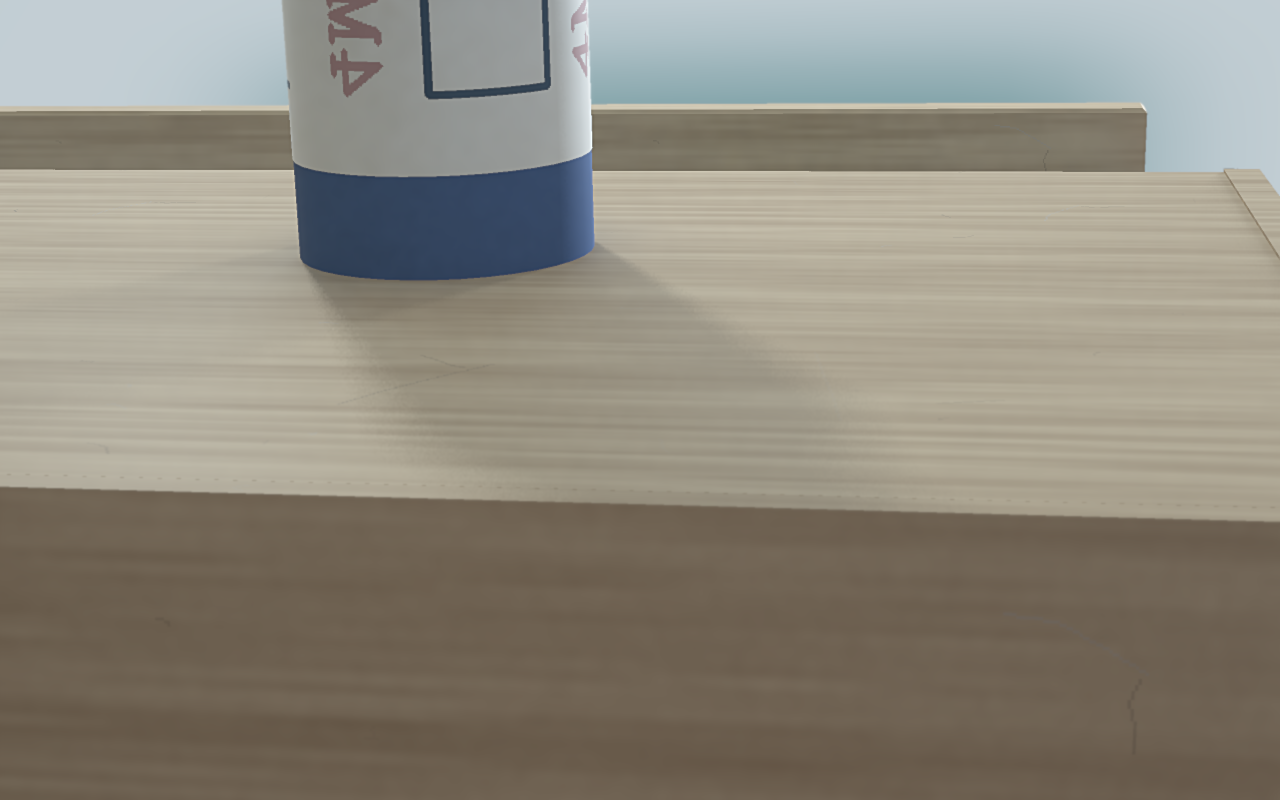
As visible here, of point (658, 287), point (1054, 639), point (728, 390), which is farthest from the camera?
point (658, 287)

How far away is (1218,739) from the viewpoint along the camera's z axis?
0.651 ft

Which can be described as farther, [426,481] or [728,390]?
[728,390]

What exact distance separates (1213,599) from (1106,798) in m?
0.02

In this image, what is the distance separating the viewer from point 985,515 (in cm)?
19.6

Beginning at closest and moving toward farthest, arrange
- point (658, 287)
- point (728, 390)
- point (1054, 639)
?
point (1054, 639)
point (728, 390)
point (658, 287)

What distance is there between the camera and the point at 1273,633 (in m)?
0.20

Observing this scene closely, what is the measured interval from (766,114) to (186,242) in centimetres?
22.1

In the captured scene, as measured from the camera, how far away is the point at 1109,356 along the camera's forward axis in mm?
250

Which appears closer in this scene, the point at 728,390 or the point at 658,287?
the point at 728,390

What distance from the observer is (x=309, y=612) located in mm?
210

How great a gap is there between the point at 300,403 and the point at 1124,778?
0.10 meters

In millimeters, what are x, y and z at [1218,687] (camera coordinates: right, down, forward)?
(54, 27, 197)

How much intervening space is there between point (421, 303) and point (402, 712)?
8.8 centimetres

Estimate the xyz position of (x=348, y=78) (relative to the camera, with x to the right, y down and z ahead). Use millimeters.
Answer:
(-41, -45, 295)

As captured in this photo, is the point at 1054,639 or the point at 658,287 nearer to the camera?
the point at 1054,639

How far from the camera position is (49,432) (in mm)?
230

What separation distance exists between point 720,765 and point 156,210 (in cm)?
19.1

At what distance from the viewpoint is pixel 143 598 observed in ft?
0.70

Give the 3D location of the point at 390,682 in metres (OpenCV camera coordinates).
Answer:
(-0.025, 0.028, 0.211)

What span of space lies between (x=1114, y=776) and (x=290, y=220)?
0.629ft

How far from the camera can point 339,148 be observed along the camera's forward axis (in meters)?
0.30

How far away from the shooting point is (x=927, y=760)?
204mm
